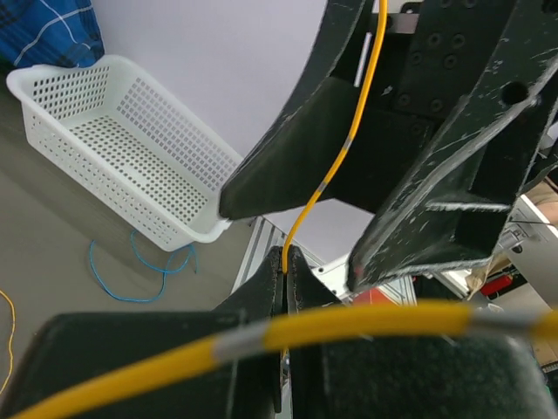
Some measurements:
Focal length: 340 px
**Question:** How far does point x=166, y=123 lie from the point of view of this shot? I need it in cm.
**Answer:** Point x=166, y=123 sits about 67.2cm away.

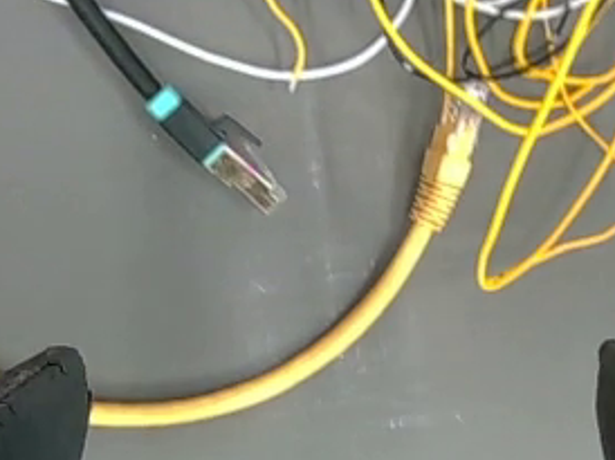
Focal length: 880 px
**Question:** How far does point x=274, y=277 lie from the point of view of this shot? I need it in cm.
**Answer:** Point x=274, y=277 sits about 25.2cm away.

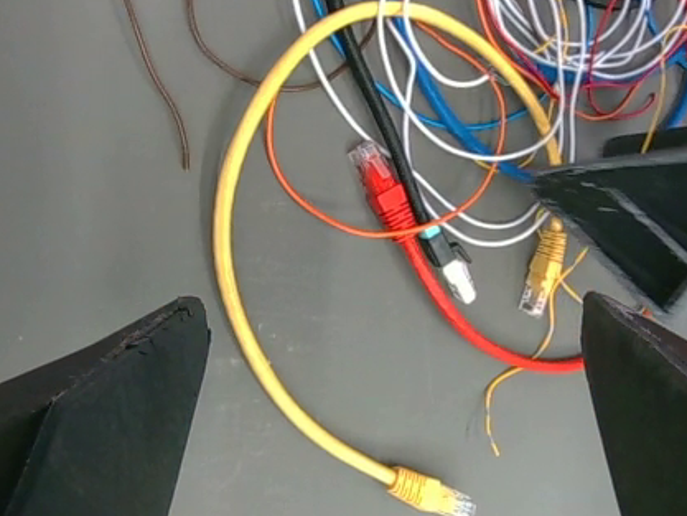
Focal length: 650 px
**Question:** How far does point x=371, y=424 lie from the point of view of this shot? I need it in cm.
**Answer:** Point x=371, y=424 sits about 28.1cm away.

